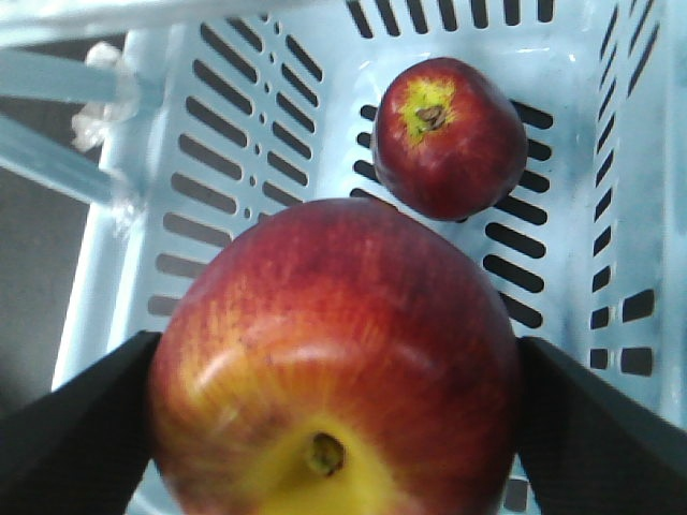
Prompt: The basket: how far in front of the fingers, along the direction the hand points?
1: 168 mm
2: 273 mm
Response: 1

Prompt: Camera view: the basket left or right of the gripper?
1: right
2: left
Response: 2

